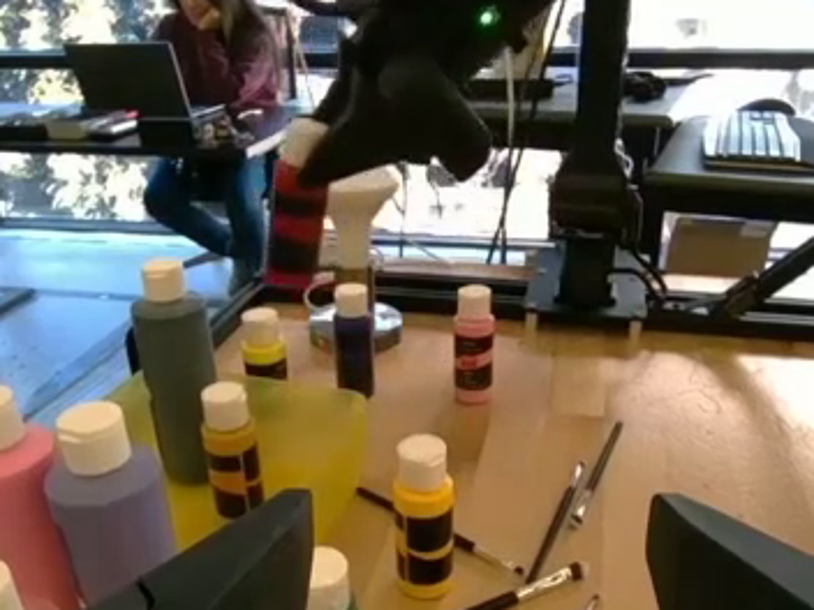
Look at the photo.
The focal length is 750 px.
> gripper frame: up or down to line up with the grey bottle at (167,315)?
down
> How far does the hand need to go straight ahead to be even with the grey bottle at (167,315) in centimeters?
approximately 38.1 centimetres
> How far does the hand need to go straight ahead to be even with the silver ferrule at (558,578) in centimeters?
approximately 29.5 centimetres
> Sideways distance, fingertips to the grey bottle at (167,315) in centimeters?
17.0 centimetres left
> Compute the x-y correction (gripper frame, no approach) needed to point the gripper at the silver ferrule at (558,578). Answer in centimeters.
8.0 centimetres right, 20.8 centimetres down
